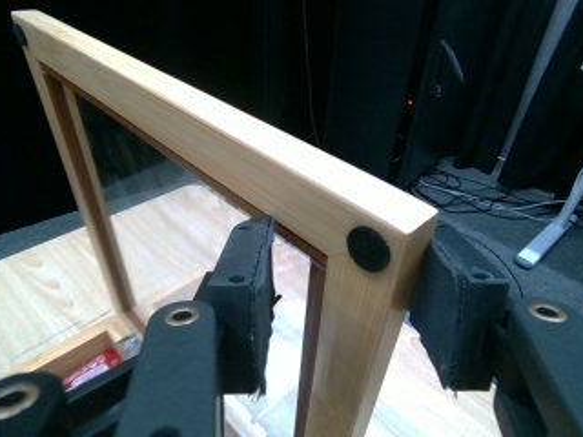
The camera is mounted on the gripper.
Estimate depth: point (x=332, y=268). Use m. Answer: Estimated at 0.091m.
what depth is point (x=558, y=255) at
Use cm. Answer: About 153.0cm from the camera.
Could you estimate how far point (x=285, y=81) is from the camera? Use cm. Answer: Roughly 146.7cm from the viewpoint.
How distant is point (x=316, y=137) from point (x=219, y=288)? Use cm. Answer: That's roughly 153.3cm.
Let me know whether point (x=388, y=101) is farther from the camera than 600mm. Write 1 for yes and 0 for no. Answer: 1
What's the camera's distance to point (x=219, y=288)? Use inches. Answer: Roughly 2.8in.
